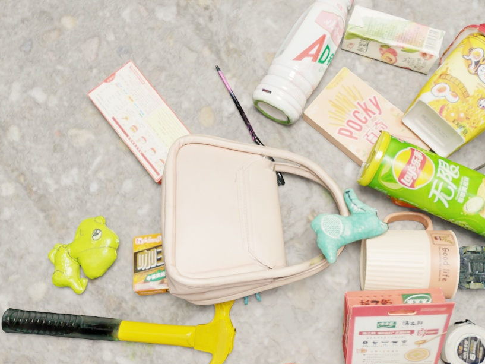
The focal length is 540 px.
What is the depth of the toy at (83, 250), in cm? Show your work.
Endpoints: (52, 283), (112, 230)
Real size ≈ 10.4 cm
Apparent size = √((112 − 52)² + (283 − 230)²) = 80 px
Depth = focal length × real size ÷ apparent size = 540 × 10.4 ÷ 80 = 70.2 cm
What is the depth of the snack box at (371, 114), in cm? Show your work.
Endpoints: (336, 74), (429, 150)
Real size ≈ 15.7 cm
Apparent size = √((429 − 336)² + (150 − 74)²) = 120 px
Depth = focal length × real size ÷ apparent size = 540 × 15.7 ÷ 120 = 70.7 cm
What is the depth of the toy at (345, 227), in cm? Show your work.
Endpoints: (317, 246), (375, 209)
Real size ≈ 8.1 cm
Apparent size = √((375 − 317)² + (246 − 209)²) = 69 px
Depth = focal length × real size ÷ apparent size = 540 × 8.1 ÷ 69 = 63.4 cm
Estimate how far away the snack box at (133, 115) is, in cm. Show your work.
Endpoints: (88, 92), (160, 182)
Real size ≈ 15.5 cm
Apparent size = √((160 − 88)² + (182 − 92)²) = 115 px
Depth = focal length × real size ÷ apparent size = 540 × 15.5 ÷ 115 = 72.8 cm
